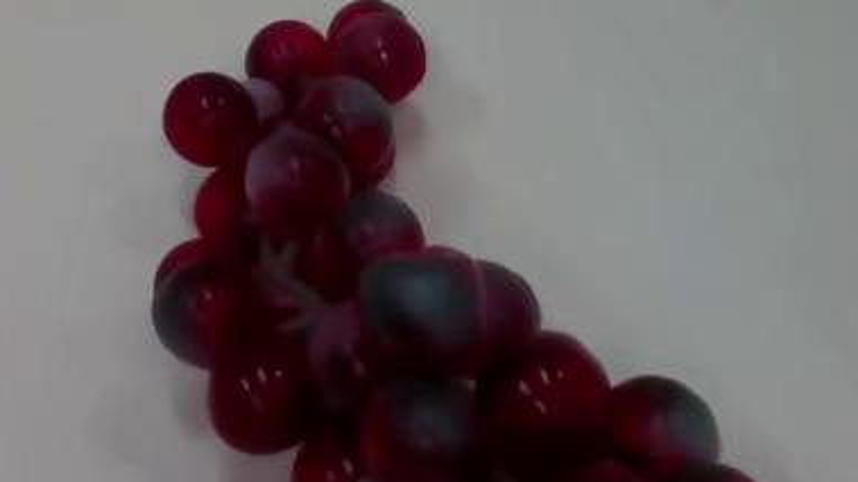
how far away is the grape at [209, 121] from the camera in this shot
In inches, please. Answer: 10.4
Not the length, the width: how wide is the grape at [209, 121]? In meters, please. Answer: 0.018
